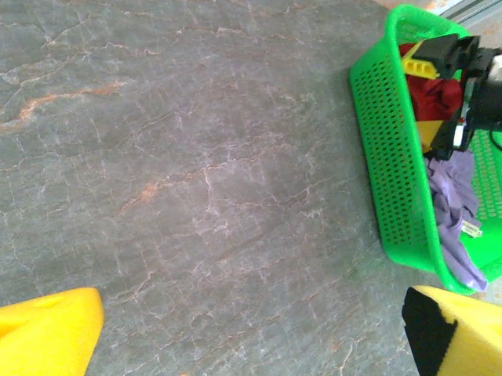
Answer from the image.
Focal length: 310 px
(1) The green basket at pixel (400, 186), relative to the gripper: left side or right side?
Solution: right
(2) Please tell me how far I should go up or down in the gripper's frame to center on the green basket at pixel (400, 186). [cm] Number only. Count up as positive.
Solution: -9.4
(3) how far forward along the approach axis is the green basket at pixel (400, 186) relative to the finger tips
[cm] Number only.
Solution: 28.6
